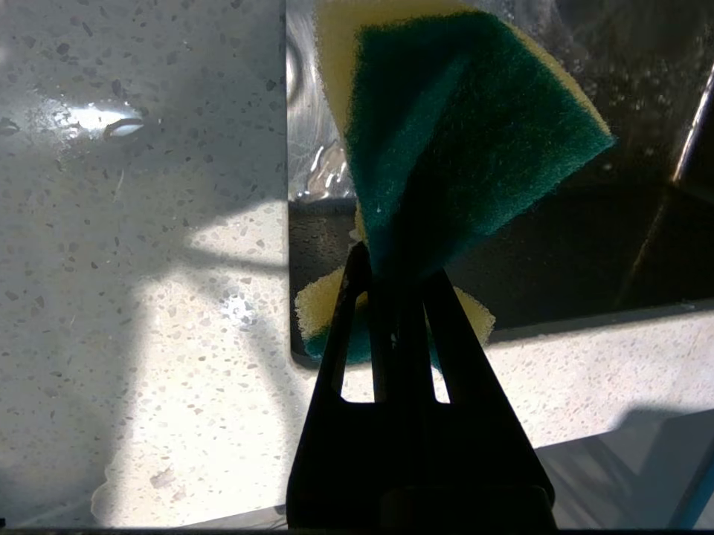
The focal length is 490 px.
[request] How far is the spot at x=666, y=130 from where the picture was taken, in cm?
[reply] Around 50.4 cm.
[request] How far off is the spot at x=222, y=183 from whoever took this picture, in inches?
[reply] I'd estimate 7.7 in.
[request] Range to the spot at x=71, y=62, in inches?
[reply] Around 6.4 in.
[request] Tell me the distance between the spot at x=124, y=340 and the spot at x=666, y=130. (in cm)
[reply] They're about 54.1 cm apart.
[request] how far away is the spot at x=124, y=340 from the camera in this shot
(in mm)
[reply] Maybe 212 mm.
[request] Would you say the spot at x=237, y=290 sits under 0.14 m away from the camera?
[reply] No.
